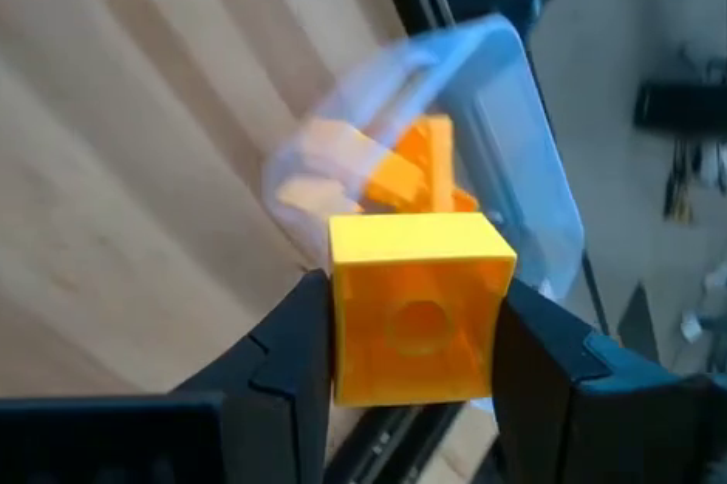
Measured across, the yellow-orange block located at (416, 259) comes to 2.9 cm.
